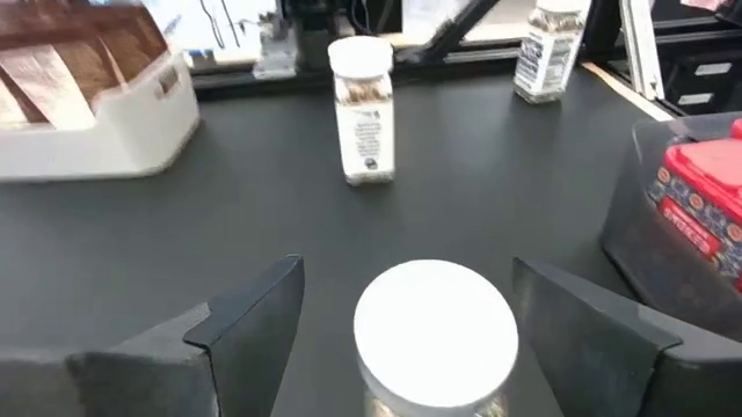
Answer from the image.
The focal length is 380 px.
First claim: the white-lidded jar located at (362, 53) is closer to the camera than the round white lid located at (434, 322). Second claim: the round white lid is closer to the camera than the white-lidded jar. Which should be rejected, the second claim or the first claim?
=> the first claim
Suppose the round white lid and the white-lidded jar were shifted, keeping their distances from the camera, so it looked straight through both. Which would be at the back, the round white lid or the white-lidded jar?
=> the white-lidded jar
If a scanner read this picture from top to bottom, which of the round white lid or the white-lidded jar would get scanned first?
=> the white-lidded jar
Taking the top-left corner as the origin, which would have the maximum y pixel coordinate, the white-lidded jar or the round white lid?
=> the round white lid
